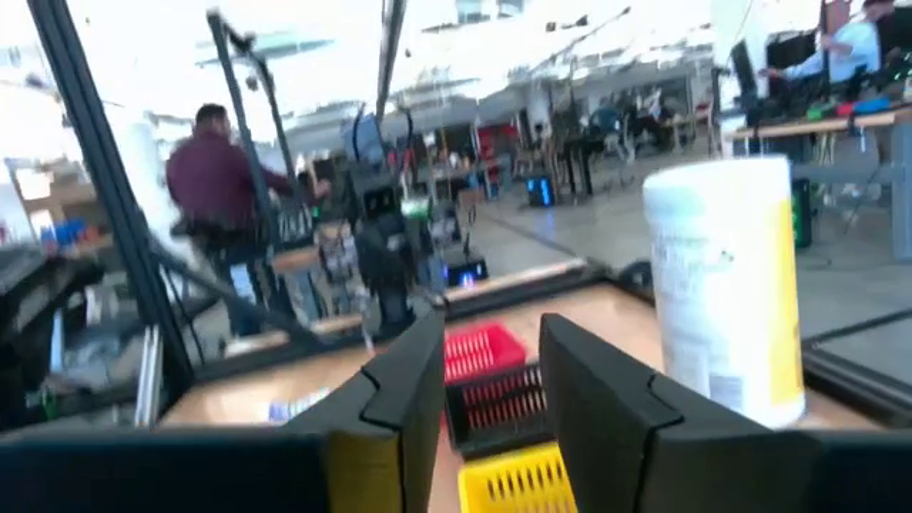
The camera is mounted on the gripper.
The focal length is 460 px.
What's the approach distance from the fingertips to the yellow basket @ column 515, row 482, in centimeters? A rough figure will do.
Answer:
15 centimeters.
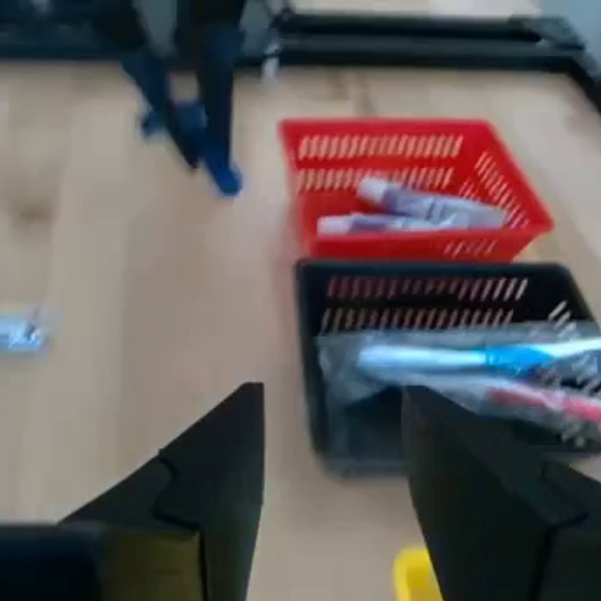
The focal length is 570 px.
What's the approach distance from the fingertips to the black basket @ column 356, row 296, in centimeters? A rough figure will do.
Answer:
20 centimeters.
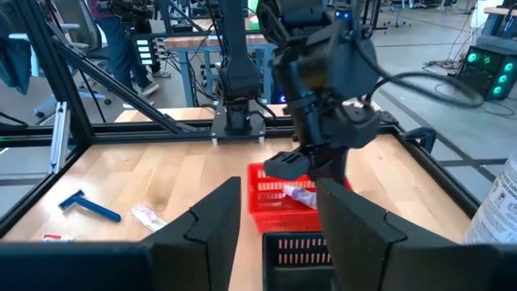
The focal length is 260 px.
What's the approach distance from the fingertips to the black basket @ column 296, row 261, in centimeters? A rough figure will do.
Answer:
16 centimeters.
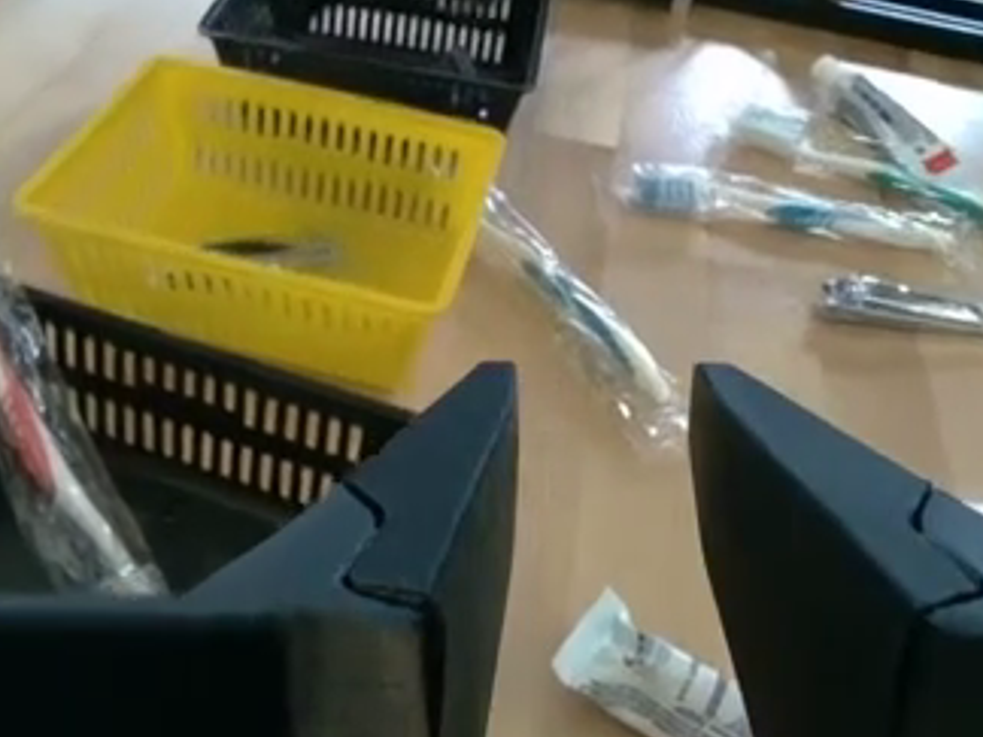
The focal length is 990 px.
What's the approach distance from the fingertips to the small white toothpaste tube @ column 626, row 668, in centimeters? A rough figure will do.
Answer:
12 centimeters.
